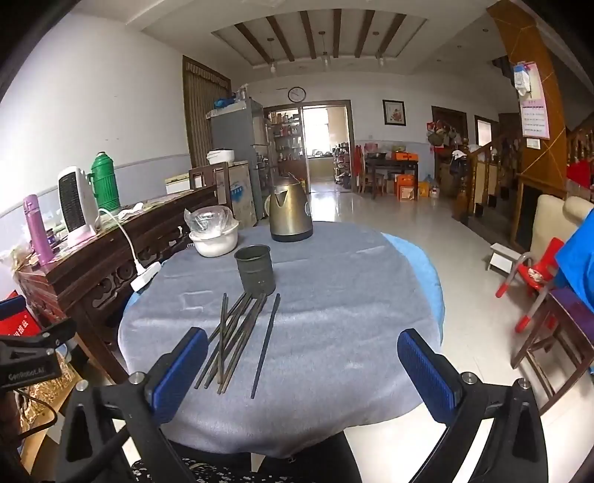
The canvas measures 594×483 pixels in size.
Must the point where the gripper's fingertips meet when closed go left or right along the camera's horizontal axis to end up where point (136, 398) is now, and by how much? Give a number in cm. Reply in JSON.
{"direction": "left", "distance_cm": 6.1}

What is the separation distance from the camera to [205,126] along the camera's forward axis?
2.67 meters

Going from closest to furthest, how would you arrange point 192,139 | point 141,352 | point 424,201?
point 141,352 → point 192,139 → point 424,201

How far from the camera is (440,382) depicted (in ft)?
0.23

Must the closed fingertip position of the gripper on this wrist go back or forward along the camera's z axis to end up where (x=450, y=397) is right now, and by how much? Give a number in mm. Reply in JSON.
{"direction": "back", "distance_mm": 67}

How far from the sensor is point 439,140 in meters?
3.65

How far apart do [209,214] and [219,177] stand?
4.181ft

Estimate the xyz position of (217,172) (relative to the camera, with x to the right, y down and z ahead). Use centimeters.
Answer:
(-68.7, -75.9, 173.3)

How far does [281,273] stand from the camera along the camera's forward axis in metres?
0.60

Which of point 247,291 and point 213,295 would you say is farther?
point 213,295

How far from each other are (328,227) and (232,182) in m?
1.79

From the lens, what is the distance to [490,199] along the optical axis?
221.1 centimetres

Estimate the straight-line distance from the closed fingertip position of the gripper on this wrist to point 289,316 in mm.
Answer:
328

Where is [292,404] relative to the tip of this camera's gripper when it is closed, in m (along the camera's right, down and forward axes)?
(-0.010, 0.162, 0.149)

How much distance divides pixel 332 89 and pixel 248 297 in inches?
191.54

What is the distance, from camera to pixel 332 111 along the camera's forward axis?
4.04 metres

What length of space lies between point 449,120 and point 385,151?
184.4 centimetres

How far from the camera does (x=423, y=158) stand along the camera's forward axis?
3.93 meters

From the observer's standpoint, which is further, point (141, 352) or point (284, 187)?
point (284, 187)

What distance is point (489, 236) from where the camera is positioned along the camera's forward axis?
194.7 centimetres

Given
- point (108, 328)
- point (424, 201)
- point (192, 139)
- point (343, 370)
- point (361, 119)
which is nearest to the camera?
point (343, 370)

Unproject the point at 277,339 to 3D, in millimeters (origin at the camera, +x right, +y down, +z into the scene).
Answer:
(-38, 137, 396)

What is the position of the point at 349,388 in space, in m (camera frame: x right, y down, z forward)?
(0.073, 0.181, 0.292)

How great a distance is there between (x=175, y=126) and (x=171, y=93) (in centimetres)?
44.8

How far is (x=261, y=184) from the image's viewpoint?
316.5 centimetres

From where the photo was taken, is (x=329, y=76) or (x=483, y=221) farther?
(x=329, y=76)

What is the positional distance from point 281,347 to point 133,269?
24.07 inches
